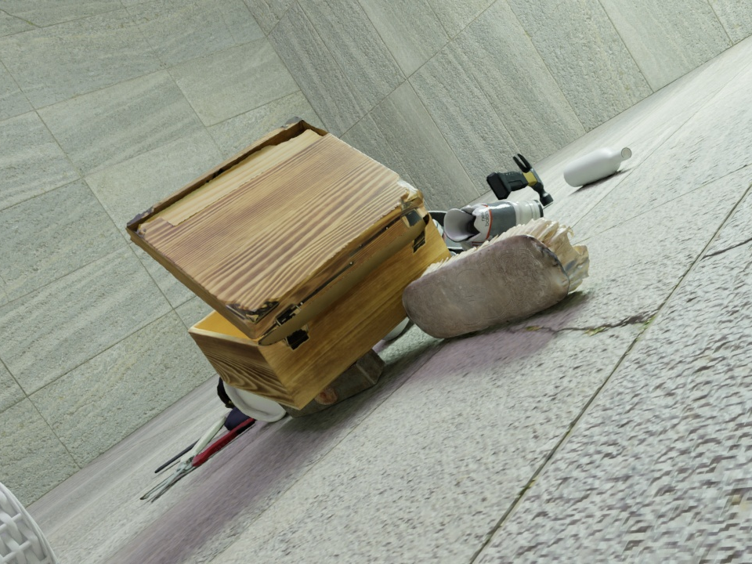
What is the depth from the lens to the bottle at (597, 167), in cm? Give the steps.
Opposite edges: (564, 178), (631, 151)
Actual size parallel to the image plane ≈ 13.4 cm
Apparent size = √((631 − 564)² + (178 − 151)²) = 72 px
Focal length ≈ 720 px
Depth = focal length × actual size ÷ apparent size = 720 × 13.4 ÷ 72 = 134.0 cm
